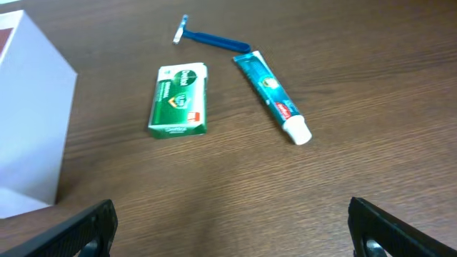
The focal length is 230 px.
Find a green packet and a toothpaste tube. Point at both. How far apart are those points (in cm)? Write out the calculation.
Green packet: at (178, 111), depth ≈ 23.9 cm
Toothpaste tube: at (251, 63), depth ≈ 29.0 cm
Gap in the image plane ≈ 10.3 cm
Depth gap = 29.0 − 23.9 = 5.1 cm
Straight-line distance = √(gap in the image plane² + depth gap²) = √(10.3² + 5.1²) = 11.5 cm
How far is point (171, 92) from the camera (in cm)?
25.2
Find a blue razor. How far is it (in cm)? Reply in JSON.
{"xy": [235, 46], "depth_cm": 31.4}
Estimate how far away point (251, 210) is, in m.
0.204
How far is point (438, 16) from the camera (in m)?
0.327
